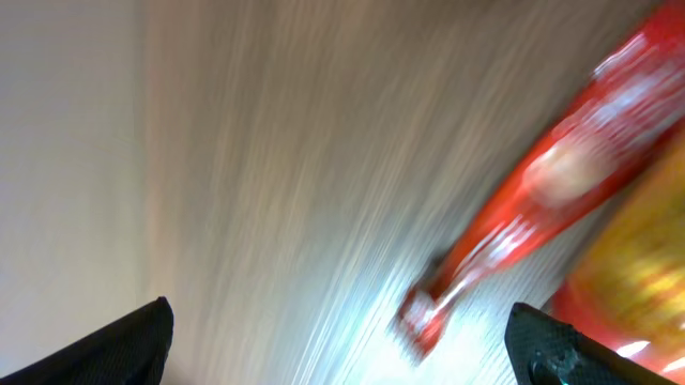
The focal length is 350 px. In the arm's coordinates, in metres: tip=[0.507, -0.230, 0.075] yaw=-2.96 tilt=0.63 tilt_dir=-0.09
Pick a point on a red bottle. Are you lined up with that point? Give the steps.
Red bottle: pixel (595, 150)
Spot straight below the gripper: (442, 229)
Offset right in the image ≈ 0.051 m
Offset up in the image ≈ 0.041 m
Image right, in the arm's axes = (cos(yaw), sin(yaw)) = (cos(-2.96), sin(-2.96)) = (-0.984, -0.181)
Image up, in the arm's axes = (-sin(yaw), cos(yaw)) = (0.181, -0.984)
Move = offset right * image right + offset up * image up = 0.051 * (-0.984, -0.181) + 0.041 * (0.181, -0.984) = (-0.043, -0.050) m
Goal = tip + move = (0.507, -0.230) + (-0.043, -0.050) = (0.464, -0.280) m
Length of the move = sqrt((-0.043)^2 + (-0.050)^2) = 0.066 m
Lined up (within 0.02 m)? 0.066 >= 0.02, so no
